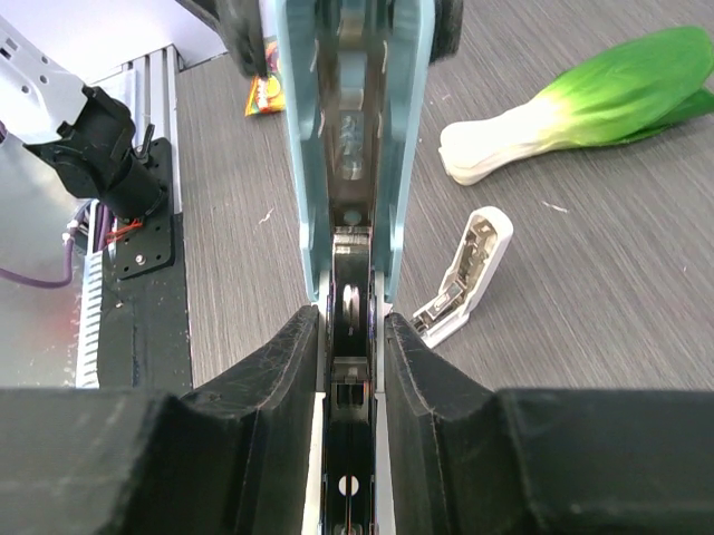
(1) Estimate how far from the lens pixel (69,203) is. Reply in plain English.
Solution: From the lens, pixel (69,203) is about 56.6 cm away.
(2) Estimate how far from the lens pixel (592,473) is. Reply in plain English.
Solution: From the lens, pixel (592,473) is about 3.0 cm away.
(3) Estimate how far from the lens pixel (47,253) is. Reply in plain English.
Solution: From the lens, pixel (47,253) is about 53.5 cm away.
